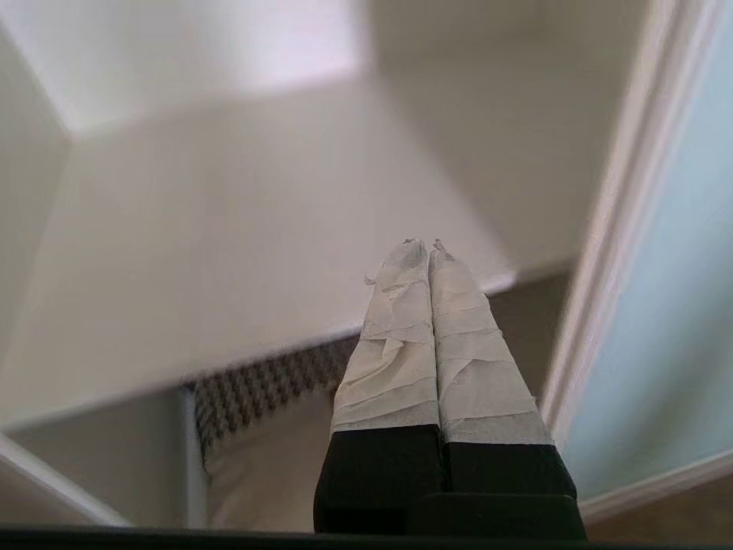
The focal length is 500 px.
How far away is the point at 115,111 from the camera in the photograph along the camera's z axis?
0.708 metres

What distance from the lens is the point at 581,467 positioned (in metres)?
0.632

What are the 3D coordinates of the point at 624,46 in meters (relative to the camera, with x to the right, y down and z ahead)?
(0.336, -0.296, 0.637)

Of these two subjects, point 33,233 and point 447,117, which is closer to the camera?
point 33,233

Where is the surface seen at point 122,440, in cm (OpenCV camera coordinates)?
(-29.9, 20.3, 60.6)

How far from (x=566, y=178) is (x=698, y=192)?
0.806ft

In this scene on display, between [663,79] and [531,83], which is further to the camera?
[531,83]

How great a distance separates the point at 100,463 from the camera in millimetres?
549

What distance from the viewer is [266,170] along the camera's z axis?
2.090ft

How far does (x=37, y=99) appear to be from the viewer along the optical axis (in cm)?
59.5

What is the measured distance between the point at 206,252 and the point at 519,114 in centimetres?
44.6

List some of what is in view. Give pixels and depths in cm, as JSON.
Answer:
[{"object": "shelf board", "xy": [229, 253], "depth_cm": 53.4}]

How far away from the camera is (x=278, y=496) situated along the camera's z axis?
66.0 cm

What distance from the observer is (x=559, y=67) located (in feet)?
2.435

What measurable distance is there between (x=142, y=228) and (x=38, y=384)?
0.206m

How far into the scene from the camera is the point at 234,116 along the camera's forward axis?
72.0 cm

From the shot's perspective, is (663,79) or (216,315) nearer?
(663,79)

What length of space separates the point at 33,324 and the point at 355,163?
39.2 centimetres
